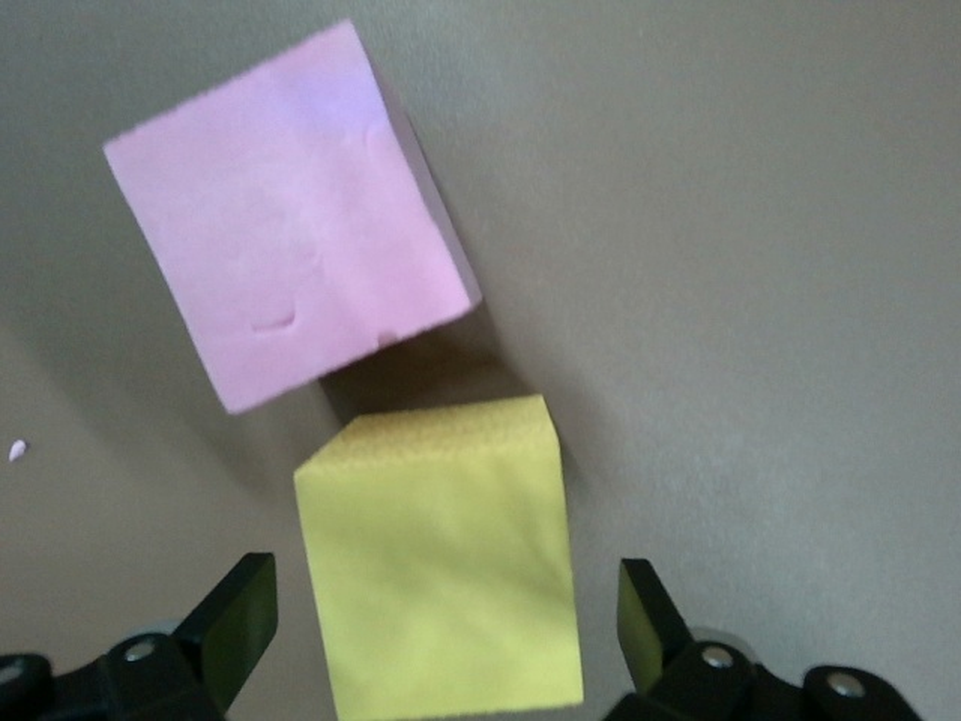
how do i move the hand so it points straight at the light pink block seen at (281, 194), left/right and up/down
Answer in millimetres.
The move is 32 millimeters left and 102 millimeters up.
